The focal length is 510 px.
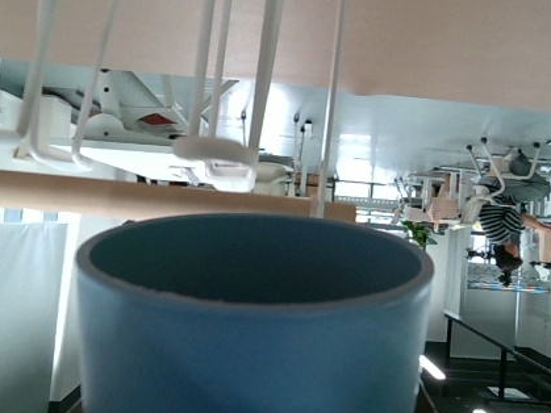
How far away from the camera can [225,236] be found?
13.8cm

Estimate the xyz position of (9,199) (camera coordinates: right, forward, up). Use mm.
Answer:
(-90, 175, 3)

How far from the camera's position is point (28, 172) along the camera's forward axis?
0.178 m

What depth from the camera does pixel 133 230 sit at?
0.123 m

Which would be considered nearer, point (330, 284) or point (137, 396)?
point (137, 396)

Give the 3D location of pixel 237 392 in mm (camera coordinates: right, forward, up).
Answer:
(-6, 80, -28)

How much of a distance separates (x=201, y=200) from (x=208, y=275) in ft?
0.143

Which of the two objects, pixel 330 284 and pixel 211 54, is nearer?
pixel 330 284

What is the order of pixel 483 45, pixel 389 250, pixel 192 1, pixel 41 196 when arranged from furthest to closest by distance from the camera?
pixel 483 45 > pixel 192 1 > pixel 41 196 > pixel 389 250

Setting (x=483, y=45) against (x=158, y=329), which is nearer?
(x=158, y=329)

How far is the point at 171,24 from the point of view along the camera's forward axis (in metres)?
0.451

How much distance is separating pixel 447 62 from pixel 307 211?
37.7cm

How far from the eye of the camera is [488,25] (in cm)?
39.3

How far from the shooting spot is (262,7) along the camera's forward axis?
395 mm

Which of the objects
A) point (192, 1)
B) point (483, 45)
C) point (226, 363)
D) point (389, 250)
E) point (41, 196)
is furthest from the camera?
point (483, 45)

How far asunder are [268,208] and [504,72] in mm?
426

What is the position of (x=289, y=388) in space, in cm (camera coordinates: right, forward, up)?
(0.2, 8.0, -2.8)

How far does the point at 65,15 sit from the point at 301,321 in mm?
460

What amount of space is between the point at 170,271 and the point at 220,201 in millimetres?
49

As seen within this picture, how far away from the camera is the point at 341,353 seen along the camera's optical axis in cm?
8.1

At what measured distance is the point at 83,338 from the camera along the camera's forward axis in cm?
9.3

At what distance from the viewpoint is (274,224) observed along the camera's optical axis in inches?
5.43

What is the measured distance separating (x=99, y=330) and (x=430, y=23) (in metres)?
0.384
